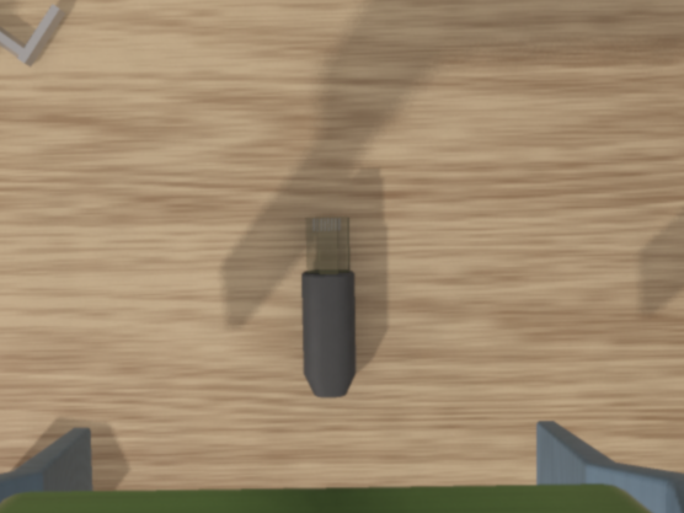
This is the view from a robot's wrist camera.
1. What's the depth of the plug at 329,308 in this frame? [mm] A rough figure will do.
164 millimetres
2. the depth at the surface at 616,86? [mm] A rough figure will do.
174 millimetres
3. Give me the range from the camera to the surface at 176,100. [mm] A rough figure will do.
166 millimetres
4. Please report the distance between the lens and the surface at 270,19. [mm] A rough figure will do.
166 millimetres
